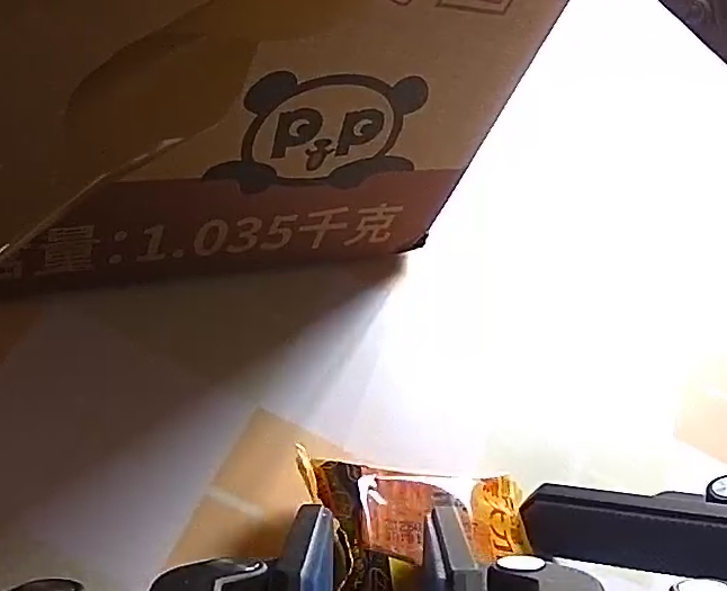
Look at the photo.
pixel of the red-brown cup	Red-brown cup not visible
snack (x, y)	(392, 536)
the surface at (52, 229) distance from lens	157 millimetres
